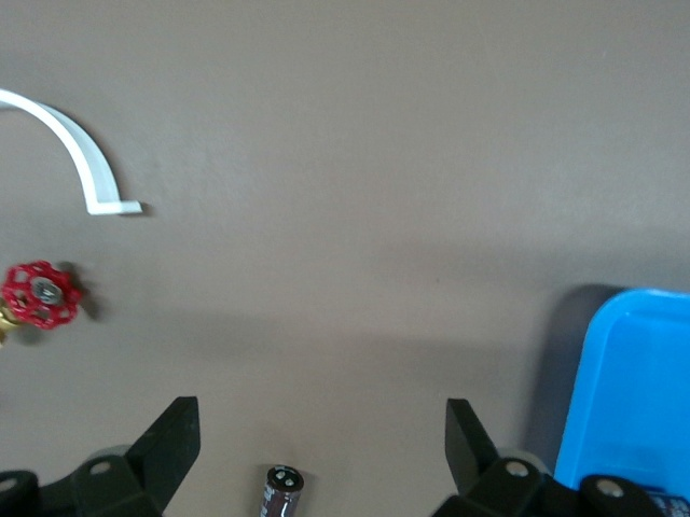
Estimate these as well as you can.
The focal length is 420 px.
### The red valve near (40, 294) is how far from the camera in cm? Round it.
Approx. 28 cm.

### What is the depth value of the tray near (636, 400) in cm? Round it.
Approx. 32 cm.

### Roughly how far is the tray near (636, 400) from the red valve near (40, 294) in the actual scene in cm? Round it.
Approx. 44 cm.

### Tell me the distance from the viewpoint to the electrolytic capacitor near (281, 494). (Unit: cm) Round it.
Approx. 31 cm.

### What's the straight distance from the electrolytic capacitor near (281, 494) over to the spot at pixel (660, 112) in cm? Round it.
Approx. 39 cm.

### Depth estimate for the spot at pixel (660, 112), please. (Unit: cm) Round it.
Approx. 30 cm.

